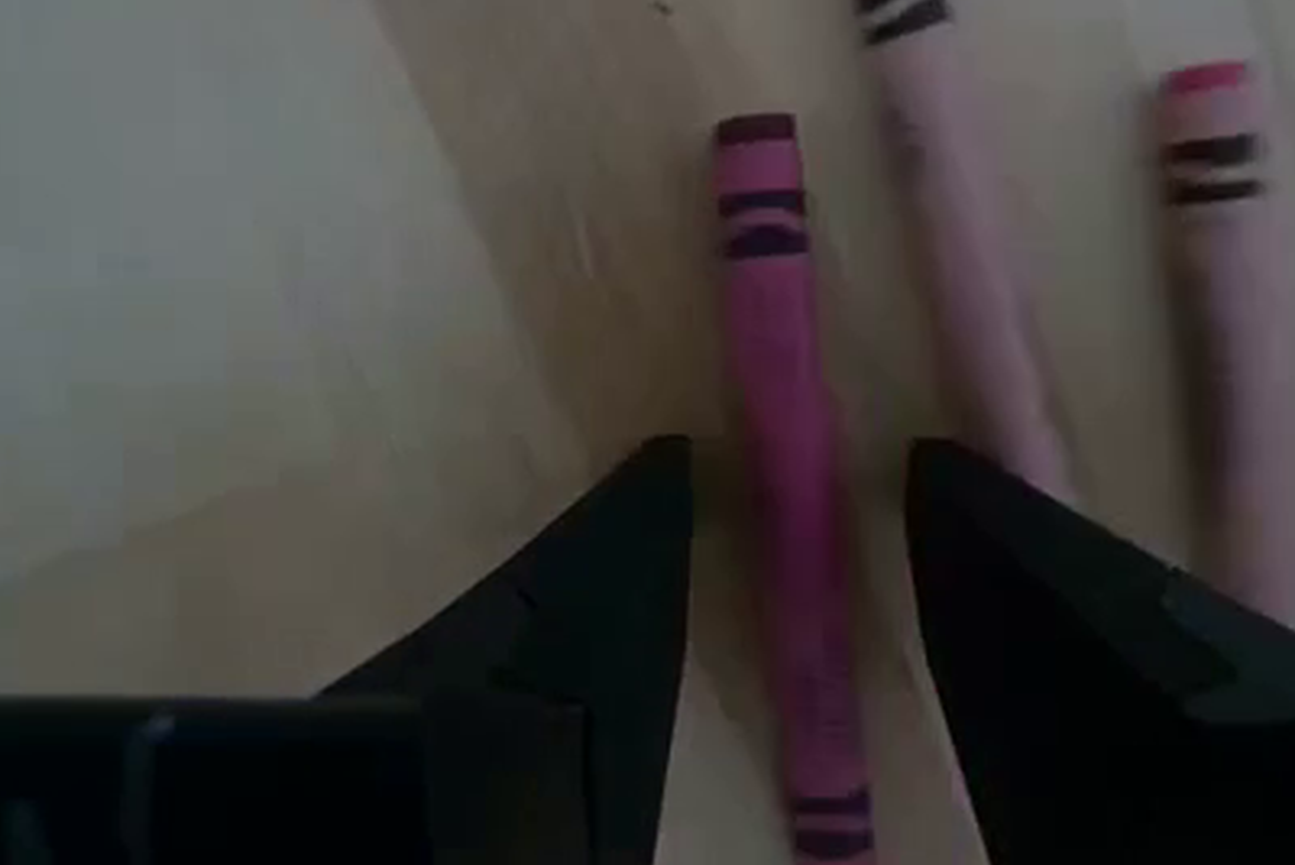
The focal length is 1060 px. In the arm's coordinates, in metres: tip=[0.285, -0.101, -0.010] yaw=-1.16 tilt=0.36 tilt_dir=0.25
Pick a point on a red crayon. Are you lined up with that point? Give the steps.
Red crayon: pixel (1215, 176)
Going straight down, the gripper lands at: (807, 477)
Error right in the image ≈ 0.041 m
Error up in the image ≈ 0.031 m
Image right, in the arm's axes = (cos(yaw), sin(yaw)) = (cos(-1.16), sin(-1.16)) = (0.399, -0.917)
Image up, in the arm's axes = (-sin(yaw), cos(yaw)) = (0.917, 0.399)
Move = error right × image right + error up × image up = 0.041 × (0.399, -0.917) + 0.031 × (0.917, 0.399) = (0.045, -0.025) m
New position = tip + move = (0.285, -0.101) + (0.045, -0.025) = (0.330, -0.126) m
Length of the move = √(0.045² + (-0.025)²) = 0.051 m
Lined up (within 0.02 m)? 0.051 ≥ 0.02, so no
